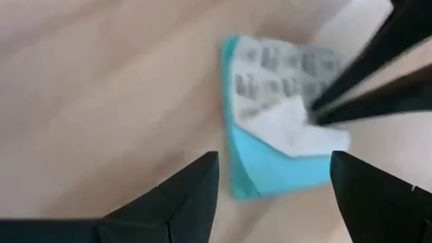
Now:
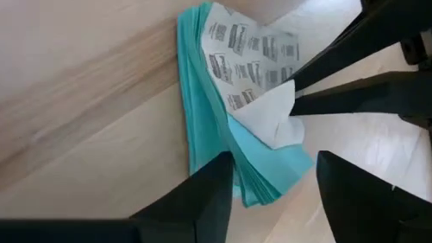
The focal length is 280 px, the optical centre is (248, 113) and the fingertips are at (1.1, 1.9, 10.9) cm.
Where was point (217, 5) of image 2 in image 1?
[245, 37]
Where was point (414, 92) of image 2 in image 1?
out of view
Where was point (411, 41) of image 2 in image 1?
out of view
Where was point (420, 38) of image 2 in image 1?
out of view
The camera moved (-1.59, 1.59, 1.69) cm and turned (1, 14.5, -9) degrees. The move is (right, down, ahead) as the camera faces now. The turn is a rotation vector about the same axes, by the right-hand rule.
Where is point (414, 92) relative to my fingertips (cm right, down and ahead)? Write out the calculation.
Match in image 1: out of view, so can't triangulate
Estimated depth ≈ 12.0 cm
Right of the camera = (x - centre x) × depth / focal length = (414 - 248) × 12.0 / 280 = 7.1 cm
Down from the camera = (y - centre y) × depth / focal length = (92 - 113) × 12.0 / 280 = -0.9 cm
From the fingertips = (right, down, depth) - fingertips = (7.1, -0.9, 12.0) - (1.1, 1.9, 10.9) = (6.0, -2.8, 1.1) cm
Between the fingers? no
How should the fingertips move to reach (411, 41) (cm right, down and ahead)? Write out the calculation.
Match in image 1: out of view, so can't triangulate
Estimated depth ≈ 14.1 cm
Right of the camera = (x - centre x) × depth / focal length = (411 - 248) × 14.1 / 280 = 8.2 cm
Down from the camera = (y - centre y) × depth / focal length = (41 - 113) × 14.1 / 280 = -3.6 cm
From the fingertips = (right, down, depth) - fingertips = (8.2, -3.6, 14.1) - (1.1, 1.9, 10.9) = (7.1, -5.5, 3.2) cm
Between the fingers? no
